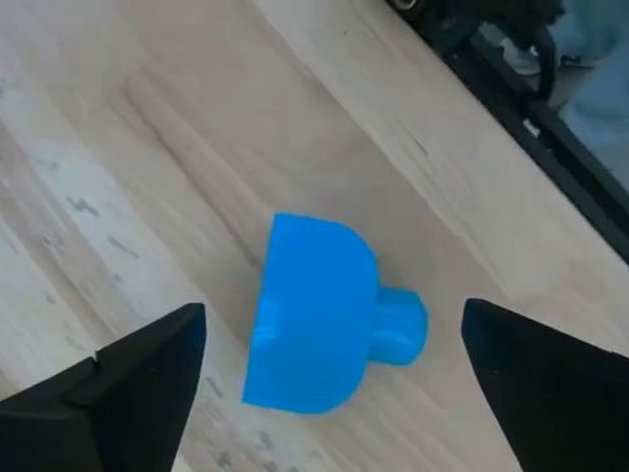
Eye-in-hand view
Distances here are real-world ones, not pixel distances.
distance from the spot at (236,127) to the spot at (202,409) is roughly 4.4 inches
distance from the spot at (148,228) to the spot at (311,157) is roughly 2.8 inches
distance from the spot at (586,96) to the spot at (457,300) is roughly 3.8 inches
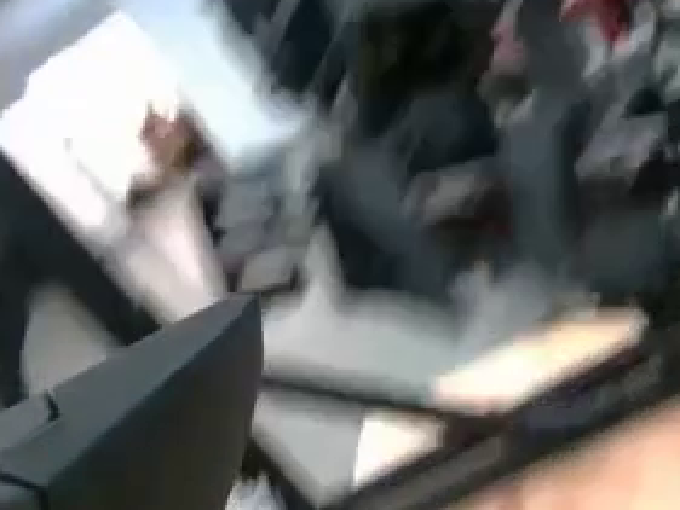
distance from the spot at (245,371) to the spot at (509,189) is roughly 7.7 inches
distance from the spot at (630,443) to the spot at (197,102) is roughly 188.5 inches
distance from the spot at (364,271) to the spot at (112,284) is roughly 15.0 inches
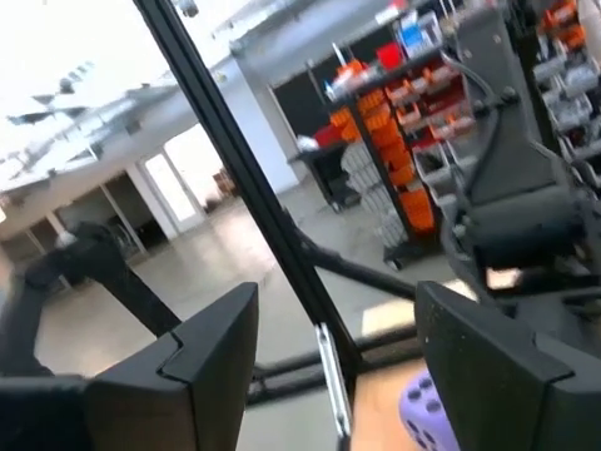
distance from the spot at (80,85) to the spot at (5,39) is roughly 40.4 inches
distance from the spot at (267,80) to the spot at (107,31) is roughly 71.5 inches
distance from the spot at (416,132) to the spot at (304,267) is roughly 73.4 inches
